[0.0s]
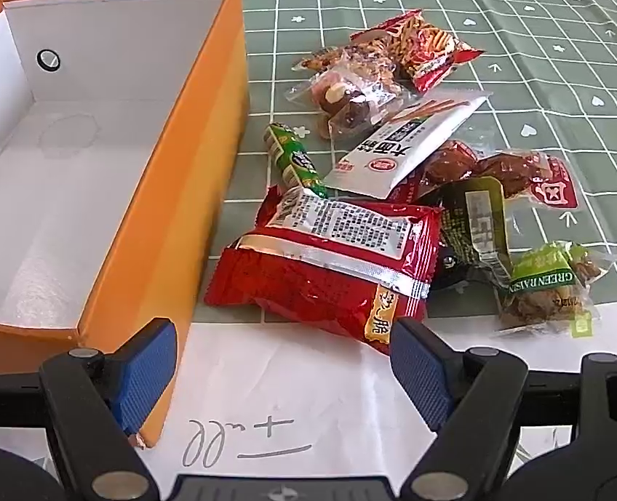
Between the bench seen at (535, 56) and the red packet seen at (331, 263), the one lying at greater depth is the bench.
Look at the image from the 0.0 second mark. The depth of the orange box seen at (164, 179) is 24.0 cm.
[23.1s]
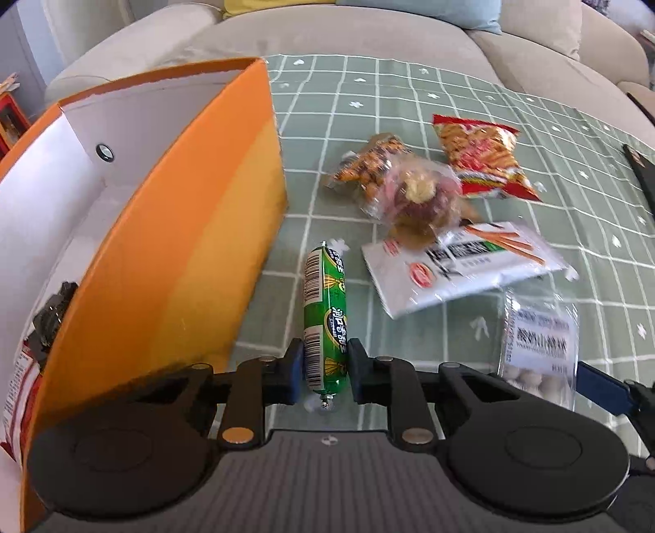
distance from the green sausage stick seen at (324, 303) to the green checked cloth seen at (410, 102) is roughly 28.5 cm
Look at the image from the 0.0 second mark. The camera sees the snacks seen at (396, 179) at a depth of 33.7 cm.
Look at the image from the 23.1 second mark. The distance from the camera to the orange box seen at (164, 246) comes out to 9.3 cm.
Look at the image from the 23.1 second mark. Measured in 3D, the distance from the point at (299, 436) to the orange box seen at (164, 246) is 7.4 cm.
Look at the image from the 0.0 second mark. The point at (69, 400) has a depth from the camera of 8.2 cm.
